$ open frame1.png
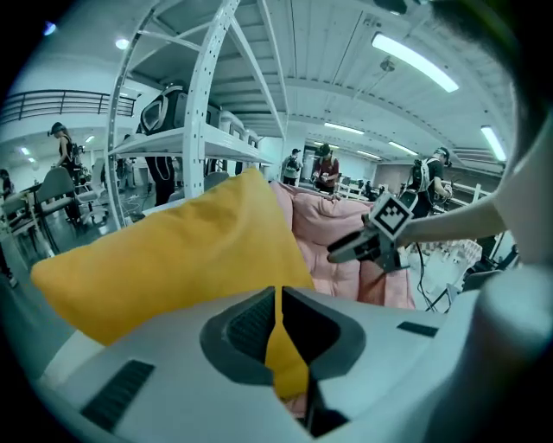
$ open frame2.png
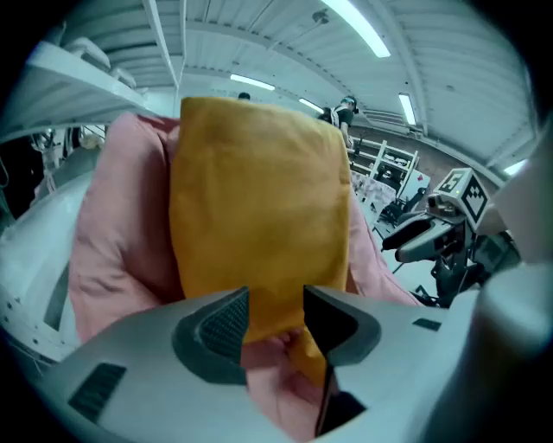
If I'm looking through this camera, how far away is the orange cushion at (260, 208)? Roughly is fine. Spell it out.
six inches
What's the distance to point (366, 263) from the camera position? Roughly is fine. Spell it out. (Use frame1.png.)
eighteen inches
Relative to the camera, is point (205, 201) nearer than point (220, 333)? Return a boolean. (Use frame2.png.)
false
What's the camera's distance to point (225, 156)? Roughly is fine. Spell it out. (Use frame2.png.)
five inches
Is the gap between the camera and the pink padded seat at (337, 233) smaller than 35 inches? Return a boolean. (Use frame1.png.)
true
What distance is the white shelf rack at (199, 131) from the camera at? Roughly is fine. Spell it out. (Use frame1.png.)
nine inches
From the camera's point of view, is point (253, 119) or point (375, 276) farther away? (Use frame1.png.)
point (253, 119)
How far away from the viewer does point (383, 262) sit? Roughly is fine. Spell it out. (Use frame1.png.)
ten inches
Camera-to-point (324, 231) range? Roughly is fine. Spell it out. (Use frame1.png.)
twenty-one inches
